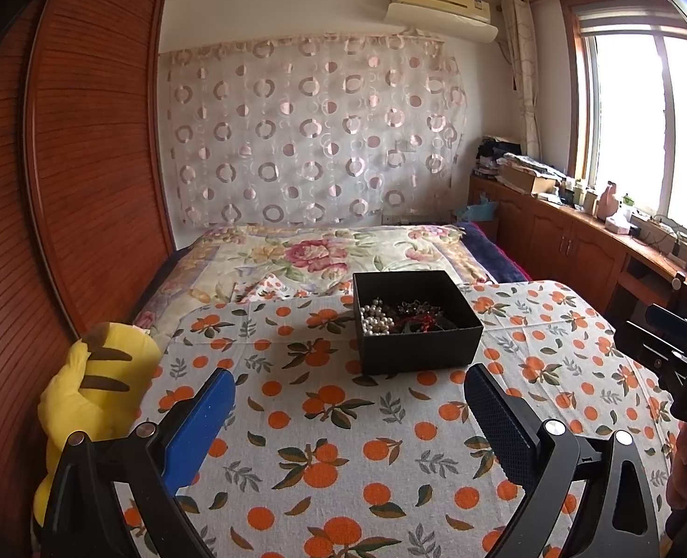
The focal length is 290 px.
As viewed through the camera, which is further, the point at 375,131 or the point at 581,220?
the point at 375,131

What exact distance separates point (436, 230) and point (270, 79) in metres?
1.553

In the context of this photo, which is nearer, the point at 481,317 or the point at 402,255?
the point at 481,317

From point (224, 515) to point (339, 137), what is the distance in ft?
7.009

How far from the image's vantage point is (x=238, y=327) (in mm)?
368

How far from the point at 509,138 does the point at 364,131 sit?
123.7 centimetres

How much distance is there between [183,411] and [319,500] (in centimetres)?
16.5

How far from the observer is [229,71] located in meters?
1.548

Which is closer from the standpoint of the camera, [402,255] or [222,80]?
[402,255]

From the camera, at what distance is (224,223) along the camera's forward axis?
6.864 feet

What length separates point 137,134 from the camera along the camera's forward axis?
0.814 meters

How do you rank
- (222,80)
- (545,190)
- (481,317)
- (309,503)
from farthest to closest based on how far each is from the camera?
(222,80), (545,190), (481,317), (309,503)

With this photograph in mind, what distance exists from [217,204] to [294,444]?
7.038ft

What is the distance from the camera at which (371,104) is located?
180.6cm

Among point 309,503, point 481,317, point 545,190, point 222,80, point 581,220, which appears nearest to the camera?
point 309,503

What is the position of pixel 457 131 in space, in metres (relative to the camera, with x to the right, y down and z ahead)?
(0.893, -1.176, 1.927)

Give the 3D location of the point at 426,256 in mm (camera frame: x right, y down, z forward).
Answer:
(353, -96, 1189)

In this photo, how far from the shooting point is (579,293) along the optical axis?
1.142 metres

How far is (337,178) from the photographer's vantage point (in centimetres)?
205.2

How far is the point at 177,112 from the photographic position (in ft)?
5.297

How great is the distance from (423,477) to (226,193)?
2.194m

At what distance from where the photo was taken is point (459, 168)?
6.844 feet

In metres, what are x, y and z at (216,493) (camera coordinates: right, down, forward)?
(-0.106, 0.174, 0.169)
